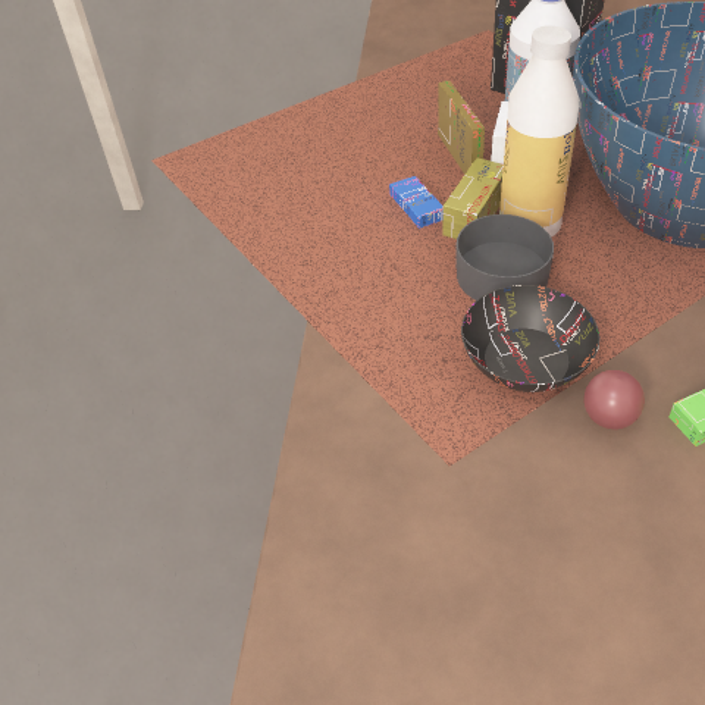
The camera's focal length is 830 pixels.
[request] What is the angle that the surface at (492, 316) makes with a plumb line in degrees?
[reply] 35
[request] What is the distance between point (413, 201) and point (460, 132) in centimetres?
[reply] 9.0
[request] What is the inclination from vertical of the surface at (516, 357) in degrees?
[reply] 90
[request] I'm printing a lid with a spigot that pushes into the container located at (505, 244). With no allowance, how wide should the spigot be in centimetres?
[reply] 7.9
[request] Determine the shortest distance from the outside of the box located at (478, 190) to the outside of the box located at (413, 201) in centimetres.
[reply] 0.6
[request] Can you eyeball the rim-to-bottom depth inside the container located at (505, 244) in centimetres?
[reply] 2.9
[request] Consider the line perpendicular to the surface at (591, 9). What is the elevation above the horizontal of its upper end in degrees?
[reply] 1
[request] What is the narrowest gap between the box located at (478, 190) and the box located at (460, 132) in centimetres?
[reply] 0.6
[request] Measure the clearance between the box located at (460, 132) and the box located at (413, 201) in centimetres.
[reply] 4.9
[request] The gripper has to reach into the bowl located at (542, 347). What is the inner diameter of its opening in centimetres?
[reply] 10.2
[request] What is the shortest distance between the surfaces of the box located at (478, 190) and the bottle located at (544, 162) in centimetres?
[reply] 0.4
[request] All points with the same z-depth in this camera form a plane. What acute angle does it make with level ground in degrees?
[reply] 43
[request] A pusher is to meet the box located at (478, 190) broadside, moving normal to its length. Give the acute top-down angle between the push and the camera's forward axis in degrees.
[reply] 63
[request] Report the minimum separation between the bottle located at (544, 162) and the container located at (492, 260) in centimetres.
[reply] 1.1
